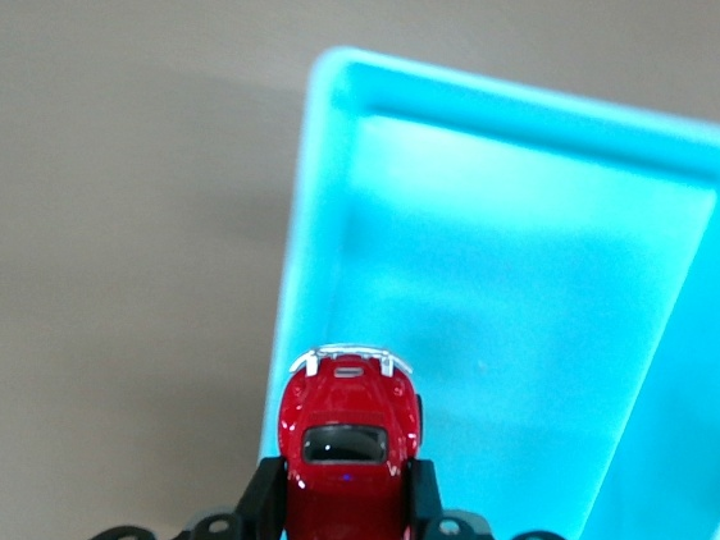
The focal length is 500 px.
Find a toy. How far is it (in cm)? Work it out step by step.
Location: (349, 438)
Edge pixels: (287, 479), (404, 479)
Size in the image = 404 − 287 = 117 px
Physical size ≈ 3.4 cm
Distance = focal length × physical size / size in the image = 500 × 3.4 / 117 = 14.5 cm
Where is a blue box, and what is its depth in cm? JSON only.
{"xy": [572, 261], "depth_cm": 31.8}
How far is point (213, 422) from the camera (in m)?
0.359
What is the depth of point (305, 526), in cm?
14.2
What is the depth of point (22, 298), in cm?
33.7
